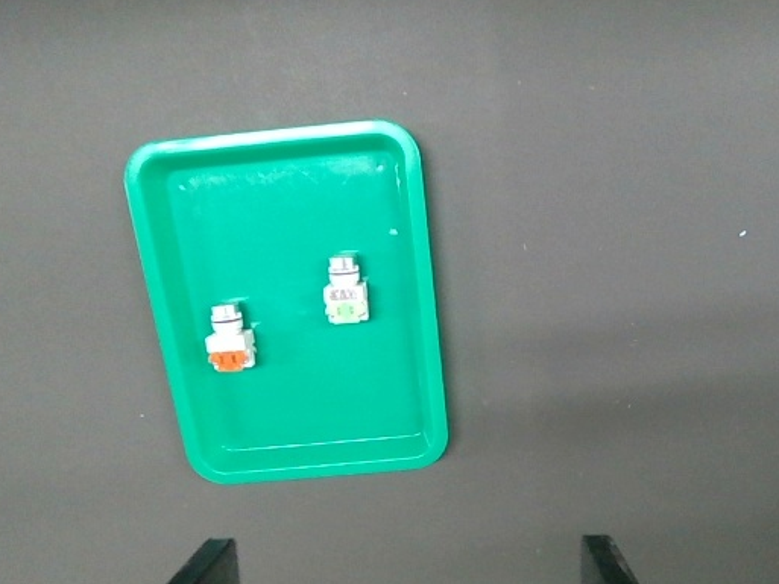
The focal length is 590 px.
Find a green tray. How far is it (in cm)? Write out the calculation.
Location: (240, 217)
Edge pixels: (269, 130), (303, 476)
Apparent size = √((303 − 269)² + (476 − 130)²) = 348 px
True size ≈ 33.0 cm
Depth = focal length × true size ÷ apparent size = 590 × 33.0 ÷ 348 = 55.9 cm
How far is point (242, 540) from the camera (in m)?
0.645
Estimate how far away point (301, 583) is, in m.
0.660
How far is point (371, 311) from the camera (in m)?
0.576
